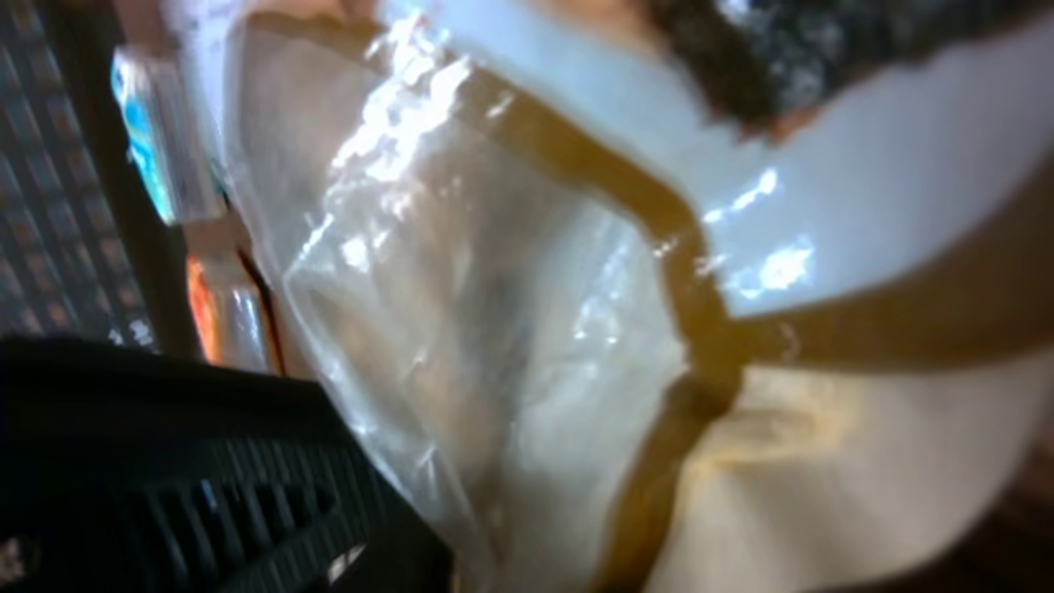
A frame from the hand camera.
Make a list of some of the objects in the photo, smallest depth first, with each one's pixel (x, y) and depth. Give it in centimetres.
blue and white packet: [165, 145], 24.5 cm
black plastic basket: [84, 252], 42.0 cm

